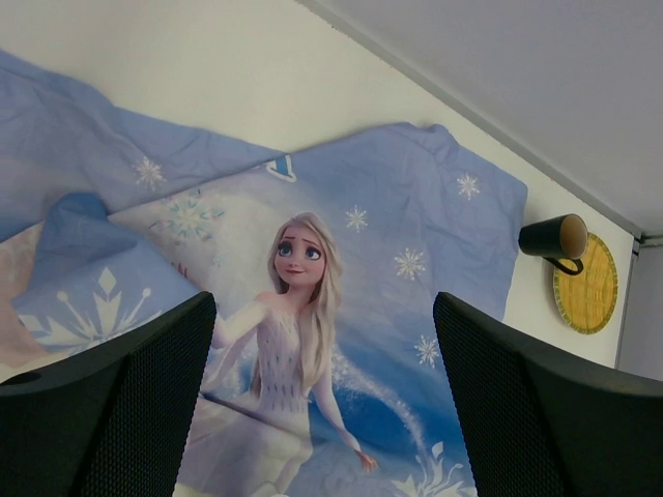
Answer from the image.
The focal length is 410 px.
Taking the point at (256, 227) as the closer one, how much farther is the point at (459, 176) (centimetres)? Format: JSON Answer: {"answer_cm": 16}
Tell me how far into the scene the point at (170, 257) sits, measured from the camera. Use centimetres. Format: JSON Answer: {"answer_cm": 40}
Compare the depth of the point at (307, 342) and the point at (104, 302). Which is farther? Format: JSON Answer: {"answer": "point at (307, 342)"}
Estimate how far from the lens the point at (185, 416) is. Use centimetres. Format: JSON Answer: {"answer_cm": 12}
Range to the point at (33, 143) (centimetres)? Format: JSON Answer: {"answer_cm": 37}
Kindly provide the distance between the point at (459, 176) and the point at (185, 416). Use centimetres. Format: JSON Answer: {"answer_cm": 56}
